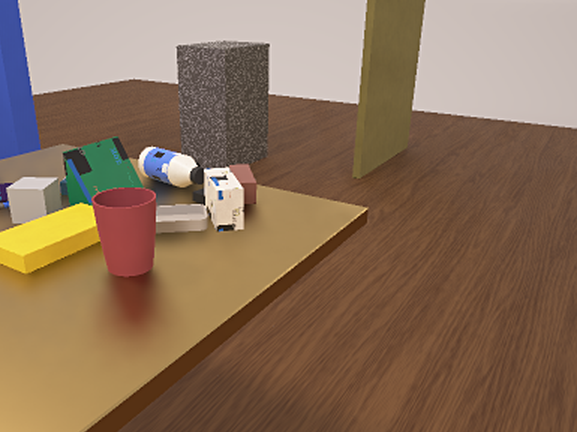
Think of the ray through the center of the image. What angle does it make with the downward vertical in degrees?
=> 68
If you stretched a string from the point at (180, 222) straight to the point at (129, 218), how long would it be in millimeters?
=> 167
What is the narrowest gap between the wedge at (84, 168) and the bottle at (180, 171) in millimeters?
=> 51
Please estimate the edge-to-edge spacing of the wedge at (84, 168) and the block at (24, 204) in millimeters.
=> 15
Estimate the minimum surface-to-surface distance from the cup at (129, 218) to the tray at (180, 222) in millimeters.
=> 73
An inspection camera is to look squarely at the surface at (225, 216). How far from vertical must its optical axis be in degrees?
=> 90
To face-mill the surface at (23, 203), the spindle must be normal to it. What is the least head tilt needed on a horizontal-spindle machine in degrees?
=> 0
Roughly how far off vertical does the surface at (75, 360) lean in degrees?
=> 90
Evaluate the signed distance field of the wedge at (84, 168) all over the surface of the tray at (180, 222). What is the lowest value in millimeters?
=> 58
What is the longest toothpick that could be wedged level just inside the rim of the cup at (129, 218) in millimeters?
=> 72
